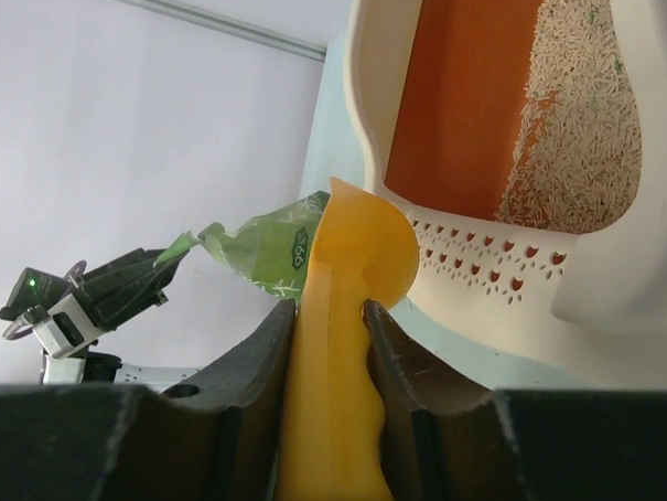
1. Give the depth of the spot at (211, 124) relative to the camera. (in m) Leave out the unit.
1.079
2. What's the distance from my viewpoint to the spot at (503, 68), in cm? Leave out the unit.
36.3
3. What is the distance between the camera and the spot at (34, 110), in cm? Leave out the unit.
95.9
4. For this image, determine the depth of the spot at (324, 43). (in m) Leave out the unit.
1.075
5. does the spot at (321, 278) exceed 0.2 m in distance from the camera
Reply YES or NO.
NO
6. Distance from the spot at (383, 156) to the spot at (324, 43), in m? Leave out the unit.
0.856
